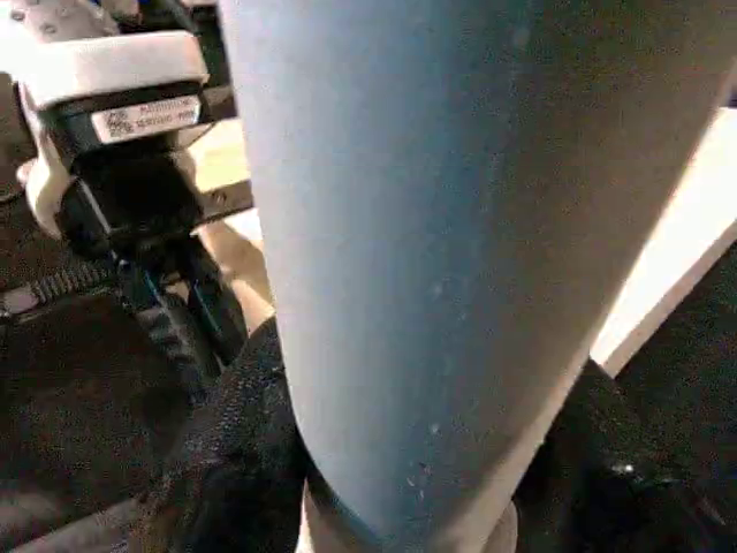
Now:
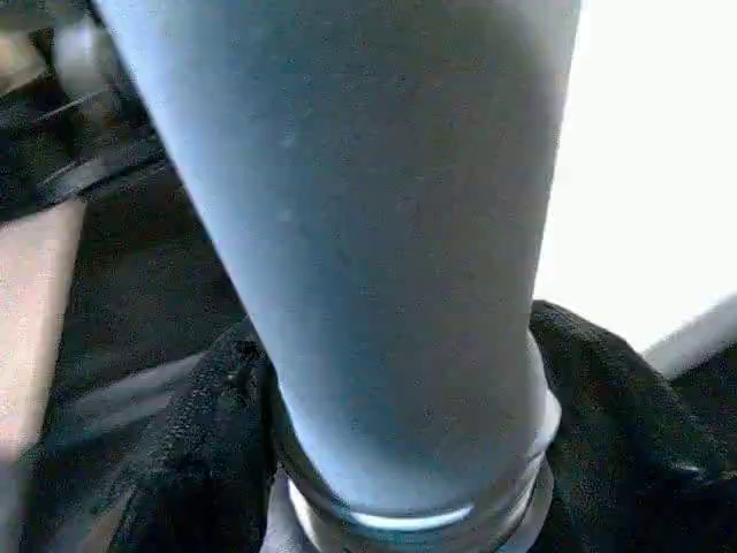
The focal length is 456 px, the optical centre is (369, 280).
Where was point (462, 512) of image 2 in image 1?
out of view
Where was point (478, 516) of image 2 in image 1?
out of view
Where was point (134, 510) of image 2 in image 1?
on the gripper
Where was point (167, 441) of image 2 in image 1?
on the gripper
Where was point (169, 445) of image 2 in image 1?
on the gripper
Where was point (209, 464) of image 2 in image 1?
on the gripper
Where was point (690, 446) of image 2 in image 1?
on the gripper
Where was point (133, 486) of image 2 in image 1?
on the gripper
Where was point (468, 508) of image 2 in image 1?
out of view
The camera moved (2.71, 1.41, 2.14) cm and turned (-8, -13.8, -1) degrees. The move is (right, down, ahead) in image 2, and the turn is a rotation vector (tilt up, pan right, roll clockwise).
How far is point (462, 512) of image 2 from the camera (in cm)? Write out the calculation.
Match in image 1: out of view, so can't triangulate
Estimated depth: about 7.2 cm
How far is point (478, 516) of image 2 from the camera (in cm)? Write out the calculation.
Match in image 1: out of view, so can't triangulate
Estimated depth: about 7.3 cm
